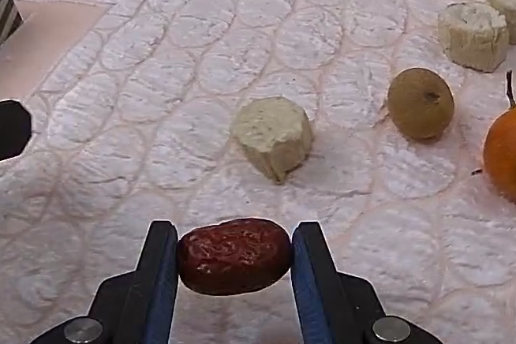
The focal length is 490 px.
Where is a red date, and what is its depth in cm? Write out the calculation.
Position in the image: (234, 257)
Edge pixels: (178, 265), (291, 249)
Span in pixels = sqrt((291 - 178)^2 + (265 - 249)^2) = 114 px
True span: about 2.8 cm
Distance from the camera = focal length * true span / span in pixels = 490 * 2.8 / 114 = 12.0 cm
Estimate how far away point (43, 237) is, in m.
0.17
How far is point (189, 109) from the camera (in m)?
0.20
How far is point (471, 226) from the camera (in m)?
0.14
